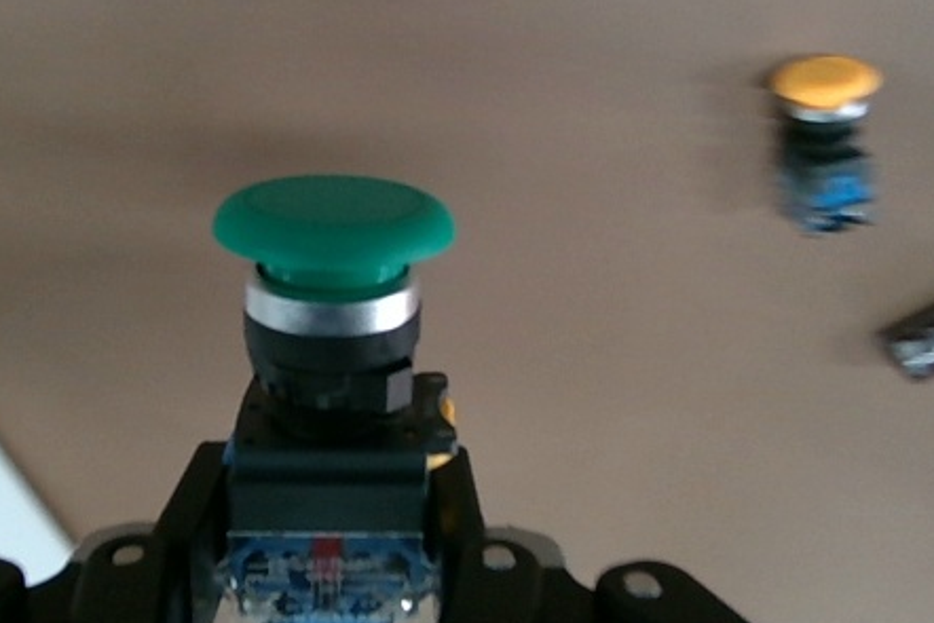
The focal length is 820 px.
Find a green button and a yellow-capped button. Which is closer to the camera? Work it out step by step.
Green button: at (341, 237), depth ≈ 13.5 cm
Yellow-capped button: at (816, 83), depth ≈ 36.1 cm
Depths: 13.5 < 36.1
Answer: green button
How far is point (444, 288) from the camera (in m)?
0.431
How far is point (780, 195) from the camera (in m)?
0.412
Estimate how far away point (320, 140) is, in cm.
39.3
